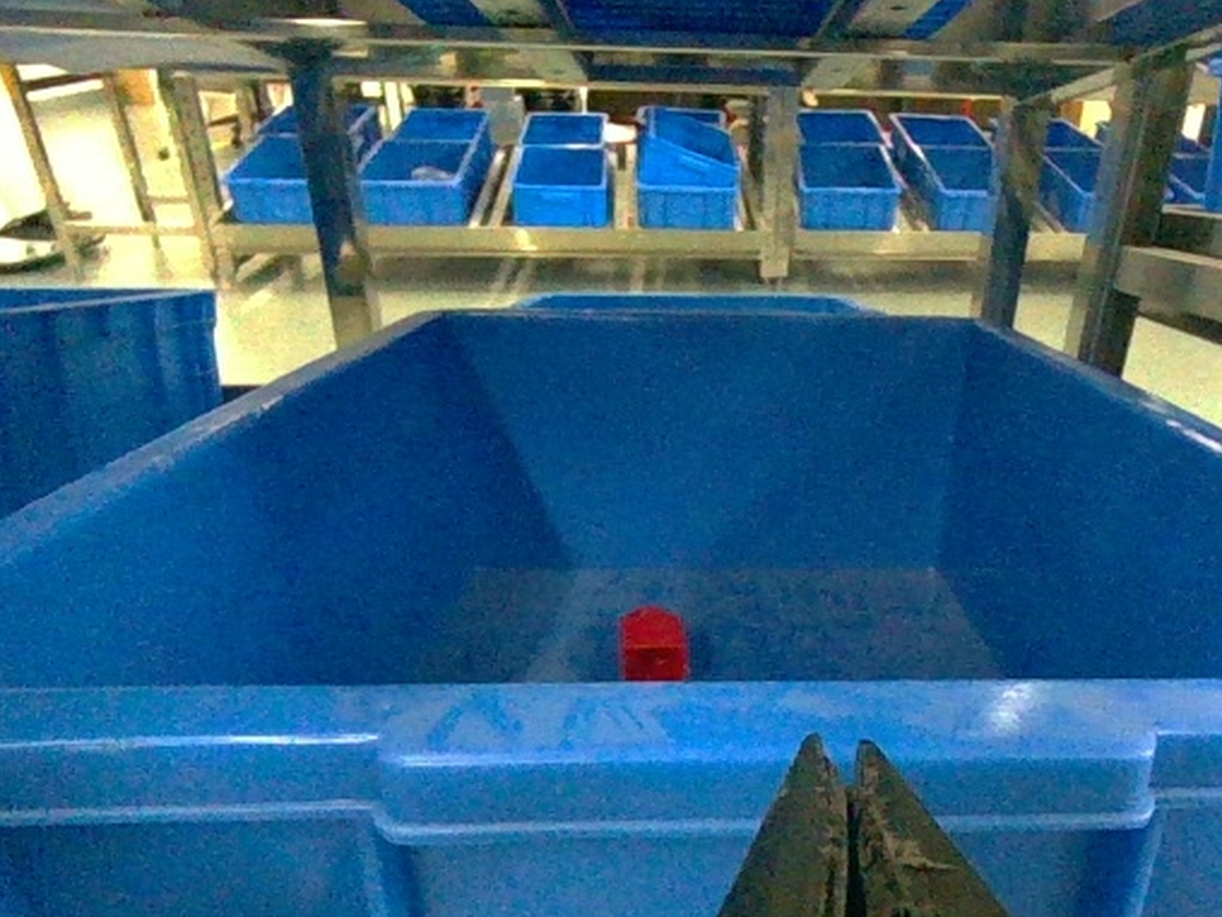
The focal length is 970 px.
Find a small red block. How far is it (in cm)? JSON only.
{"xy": [655, 646], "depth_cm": 47.1}
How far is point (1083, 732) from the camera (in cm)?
15.7
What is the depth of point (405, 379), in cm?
50.0
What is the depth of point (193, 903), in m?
0.166
